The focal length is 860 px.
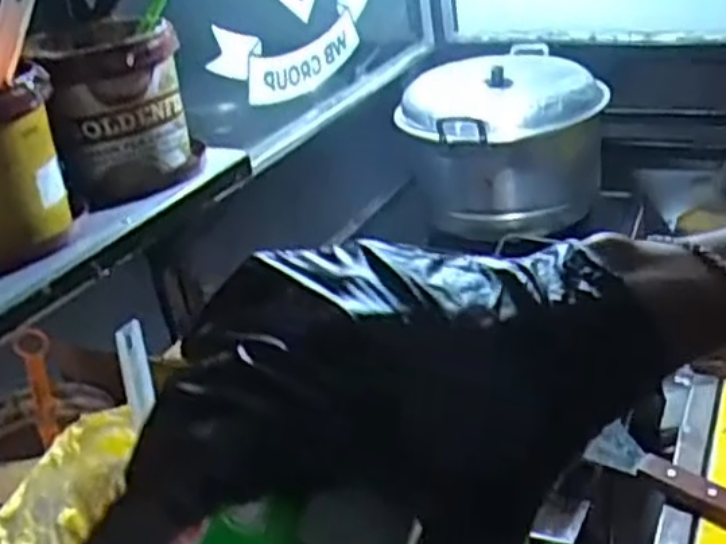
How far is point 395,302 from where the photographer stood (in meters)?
0.253

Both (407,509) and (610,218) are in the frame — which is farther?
(610,218)

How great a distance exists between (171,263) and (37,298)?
0.303 meters

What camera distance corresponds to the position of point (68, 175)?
769mm

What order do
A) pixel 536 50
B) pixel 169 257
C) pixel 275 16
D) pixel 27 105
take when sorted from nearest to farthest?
pixel 27 105, pixel 169 257, pixel 275 16, pixel 536 50

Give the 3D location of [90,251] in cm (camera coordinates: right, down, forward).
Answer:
(-21.0, -1.7, 70.9)

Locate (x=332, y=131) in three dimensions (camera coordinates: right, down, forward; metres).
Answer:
(-0.045, -0.214, 1.322)

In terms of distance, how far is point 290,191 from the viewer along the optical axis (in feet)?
4.608

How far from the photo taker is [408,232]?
140.5 centimetres

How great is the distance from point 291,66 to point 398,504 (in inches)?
42.87

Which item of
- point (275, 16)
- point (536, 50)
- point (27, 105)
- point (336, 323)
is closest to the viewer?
point (336, 323)

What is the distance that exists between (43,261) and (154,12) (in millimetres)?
241

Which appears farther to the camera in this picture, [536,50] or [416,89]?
[536,50]

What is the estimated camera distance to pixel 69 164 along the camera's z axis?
0.772 m

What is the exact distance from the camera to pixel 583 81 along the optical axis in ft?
4.155

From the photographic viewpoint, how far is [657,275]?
10.80 inches

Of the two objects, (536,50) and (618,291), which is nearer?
(618,291)

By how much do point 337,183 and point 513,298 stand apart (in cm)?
113.5

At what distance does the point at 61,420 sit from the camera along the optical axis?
0.830 metres

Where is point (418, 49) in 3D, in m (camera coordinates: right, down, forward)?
(0.112, -0.449, 1.725)

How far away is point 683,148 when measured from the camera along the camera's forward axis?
5.109 ft

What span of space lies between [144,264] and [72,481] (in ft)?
0.914

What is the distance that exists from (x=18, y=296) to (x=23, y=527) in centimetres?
16.7
